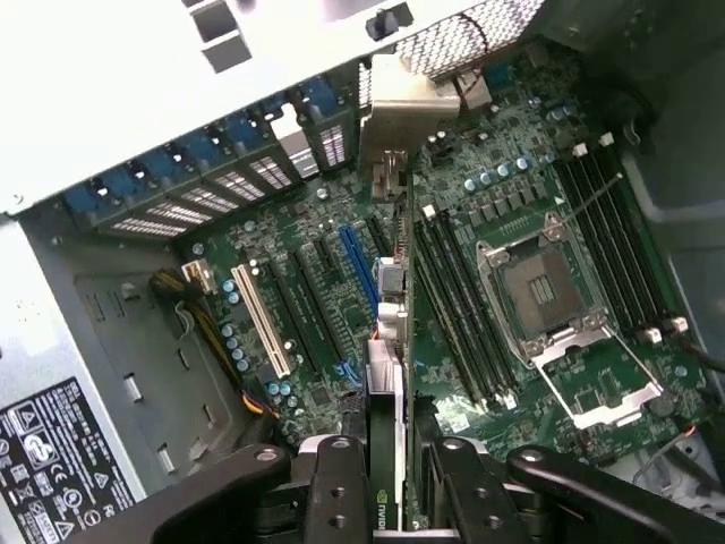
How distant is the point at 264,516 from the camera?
0.095m

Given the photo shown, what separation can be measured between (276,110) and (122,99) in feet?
0.631

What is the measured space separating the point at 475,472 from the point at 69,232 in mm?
215

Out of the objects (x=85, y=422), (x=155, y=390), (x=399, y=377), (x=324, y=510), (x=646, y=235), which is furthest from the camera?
(x=646, y=235)

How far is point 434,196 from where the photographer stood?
0.327m

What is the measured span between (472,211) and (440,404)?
14.4 centimetres

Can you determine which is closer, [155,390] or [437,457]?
[437,457]

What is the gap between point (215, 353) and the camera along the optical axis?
1.052 ft

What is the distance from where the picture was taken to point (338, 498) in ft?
0.267

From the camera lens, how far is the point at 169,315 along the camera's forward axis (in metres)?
0.282

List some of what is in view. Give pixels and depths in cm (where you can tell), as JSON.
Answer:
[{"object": "motherboard", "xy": [477, 193], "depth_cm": 32.6}, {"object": "gpu", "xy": [389, 305]}, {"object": "CPU socket", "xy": [544, 283], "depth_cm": 32.8}]

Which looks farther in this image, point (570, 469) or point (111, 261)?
point (111, 261)

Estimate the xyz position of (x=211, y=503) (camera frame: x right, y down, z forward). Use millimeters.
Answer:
(-28, 43, 83)

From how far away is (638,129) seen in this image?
11.90 inches

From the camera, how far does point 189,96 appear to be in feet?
0.580

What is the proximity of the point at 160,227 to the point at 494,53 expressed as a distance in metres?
0.244

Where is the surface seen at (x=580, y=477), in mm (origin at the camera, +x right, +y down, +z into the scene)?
(45, 41, 91)

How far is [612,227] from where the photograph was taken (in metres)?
0.324
